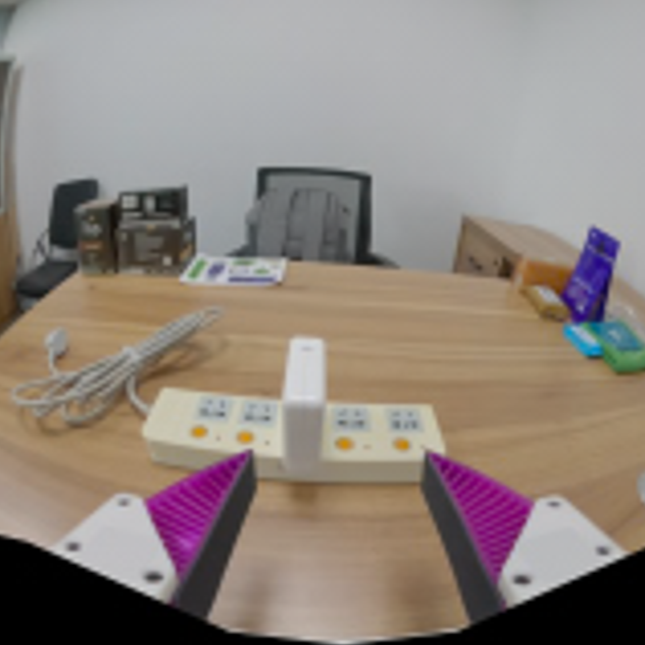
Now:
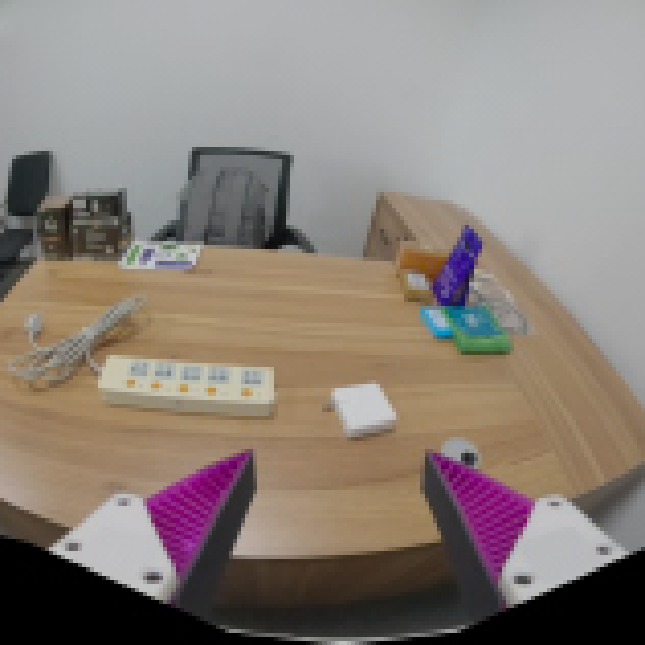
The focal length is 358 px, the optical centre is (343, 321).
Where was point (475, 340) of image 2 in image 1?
[626, 357]
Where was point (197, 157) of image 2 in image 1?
[265, 177]
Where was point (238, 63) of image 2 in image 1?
[298, 84]
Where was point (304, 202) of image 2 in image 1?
[382, 230]
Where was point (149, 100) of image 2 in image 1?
[203, 124]
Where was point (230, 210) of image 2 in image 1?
[309, 232]
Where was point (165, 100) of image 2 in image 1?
[221, 124]
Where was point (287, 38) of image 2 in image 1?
[347, 57]
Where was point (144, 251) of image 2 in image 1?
[213, 265]
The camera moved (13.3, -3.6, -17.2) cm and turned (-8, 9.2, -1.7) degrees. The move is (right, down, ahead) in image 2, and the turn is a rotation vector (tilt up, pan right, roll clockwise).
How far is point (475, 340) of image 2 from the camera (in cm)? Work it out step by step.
Same point in image 1: (626, 357)
Lens distortion: too large to triangulate
Depth ≈ 71.3 cm
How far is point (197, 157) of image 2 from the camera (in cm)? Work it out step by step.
Same point in image 1: (265, 177)
Lens distortion: too large to triangulate
Depth ≈ 121.7 cm
